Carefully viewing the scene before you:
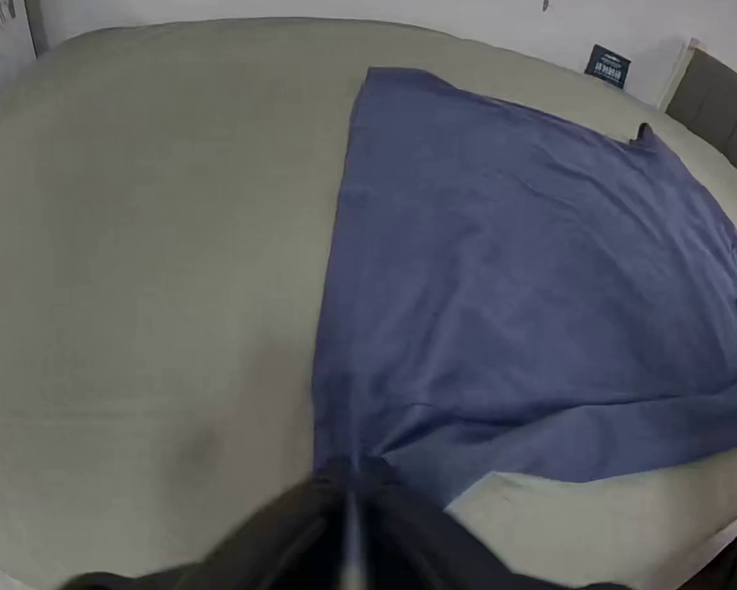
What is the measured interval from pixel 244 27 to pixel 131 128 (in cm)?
58.3

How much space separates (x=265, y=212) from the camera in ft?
0.839

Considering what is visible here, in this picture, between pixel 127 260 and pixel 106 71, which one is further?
pixel 106 71

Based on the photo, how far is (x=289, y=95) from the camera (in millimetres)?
392

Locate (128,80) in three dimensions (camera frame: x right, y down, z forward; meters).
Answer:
(-0.368, -0.338, 0.416)

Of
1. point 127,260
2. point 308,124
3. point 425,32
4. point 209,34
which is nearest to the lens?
point 127,260

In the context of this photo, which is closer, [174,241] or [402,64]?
[174,241]

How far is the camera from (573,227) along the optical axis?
276 millimetres

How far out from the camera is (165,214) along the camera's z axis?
0.786ft

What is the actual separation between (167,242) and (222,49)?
52.9cm

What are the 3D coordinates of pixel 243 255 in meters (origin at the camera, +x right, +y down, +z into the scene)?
(-0.083, -0.026, 0.229)

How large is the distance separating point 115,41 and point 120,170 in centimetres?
76.7

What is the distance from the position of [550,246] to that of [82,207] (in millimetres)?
378

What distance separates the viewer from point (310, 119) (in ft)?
1.163

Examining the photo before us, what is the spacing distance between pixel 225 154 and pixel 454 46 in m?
0.751

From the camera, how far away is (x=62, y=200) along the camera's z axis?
9.21 inches

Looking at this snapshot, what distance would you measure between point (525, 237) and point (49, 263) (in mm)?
359

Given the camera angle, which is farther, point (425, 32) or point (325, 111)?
point (425, 32)

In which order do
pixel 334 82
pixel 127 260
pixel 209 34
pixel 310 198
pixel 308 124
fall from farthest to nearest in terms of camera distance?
pixel 209 34
pixel 334 82
pixel 308 124
pixel 310 198
pixel 127 260

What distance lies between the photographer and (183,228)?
23.4 cm

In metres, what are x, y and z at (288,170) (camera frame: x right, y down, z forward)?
(-0.067, -0.106, 0.291)

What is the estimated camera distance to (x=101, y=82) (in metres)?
0.413

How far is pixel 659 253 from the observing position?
0.281m
